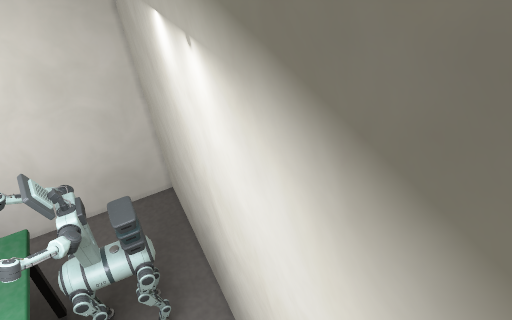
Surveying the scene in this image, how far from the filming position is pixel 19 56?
9.871 feet

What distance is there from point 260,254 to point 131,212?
1279mm

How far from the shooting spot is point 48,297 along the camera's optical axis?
2919mm

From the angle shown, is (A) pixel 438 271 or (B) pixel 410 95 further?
(A) pixel 438 271

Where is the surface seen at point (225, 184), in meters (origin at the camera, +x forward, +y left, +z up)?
(1.521, 0.109, -0.088)

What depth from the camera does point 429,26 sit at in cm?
37.1

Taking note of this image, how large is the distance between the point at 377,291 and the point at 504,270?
28.7 centimetres

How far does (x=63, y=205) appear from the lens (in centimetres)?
227.1

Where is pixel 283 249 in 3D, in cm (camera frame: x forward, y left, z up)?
(108.5, -7.0, -22.8)

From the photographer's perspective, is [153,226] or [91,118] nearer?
[91,118]

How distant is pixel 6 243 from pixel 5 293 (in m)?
0.420

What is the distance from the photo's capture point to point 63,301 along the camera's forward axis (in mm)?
3177

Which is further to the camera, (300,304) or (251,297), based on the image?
(251,297)

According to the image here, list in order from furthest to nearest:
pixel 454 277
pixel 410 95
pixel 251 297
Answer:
1. pixel 251 297
2. pixel 454 277
3. pixel 410 95

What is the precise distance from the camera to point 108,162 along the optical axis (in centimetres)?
371.0

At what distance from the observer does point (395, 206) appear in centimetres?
52.2

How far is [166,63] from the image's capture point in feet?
6.005

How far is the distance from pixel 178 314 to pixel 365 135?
275.8 centimetres

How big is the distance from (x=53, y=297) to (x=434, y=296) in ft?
9.898

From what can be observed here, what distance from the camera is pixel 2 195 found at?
7.424 ft

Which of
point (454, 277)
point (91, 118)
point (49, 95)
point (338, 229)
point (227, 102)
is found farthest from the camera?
point (91, 118)

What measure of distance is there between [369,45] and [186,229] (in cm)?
332.8

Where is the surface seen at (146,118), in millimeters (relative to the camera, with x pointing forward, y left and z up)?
(3648, 939, 356)
